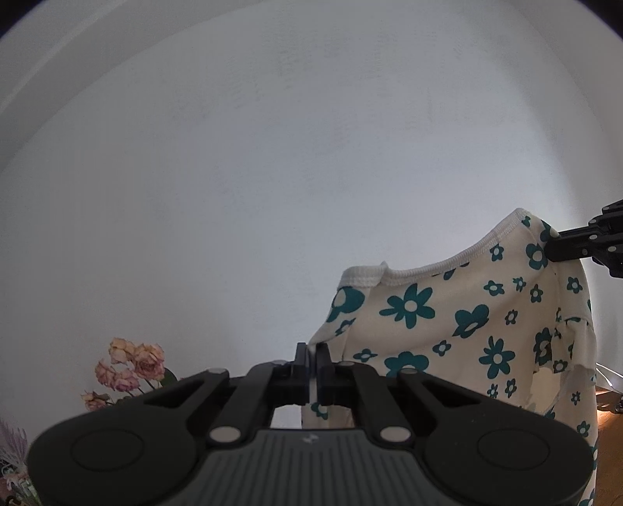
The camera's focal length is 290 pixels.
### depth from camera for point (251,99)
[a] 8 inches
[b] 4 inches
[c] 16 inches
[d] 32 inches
d

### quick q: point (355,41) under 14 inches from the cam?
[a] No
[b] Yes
a

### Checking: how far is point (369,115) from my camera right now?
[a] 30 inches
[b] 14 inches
a

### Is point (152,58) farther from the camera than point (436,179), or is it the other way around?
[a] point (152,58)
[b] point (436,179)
a

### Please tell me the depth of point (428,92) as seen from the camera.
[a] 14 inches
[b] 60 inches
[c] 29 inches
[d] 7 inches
c

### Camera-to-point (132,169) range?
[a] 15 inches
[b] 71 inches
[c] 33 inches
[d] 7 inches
c

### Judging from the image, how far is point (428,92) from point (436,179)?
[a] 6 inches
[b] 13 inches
b

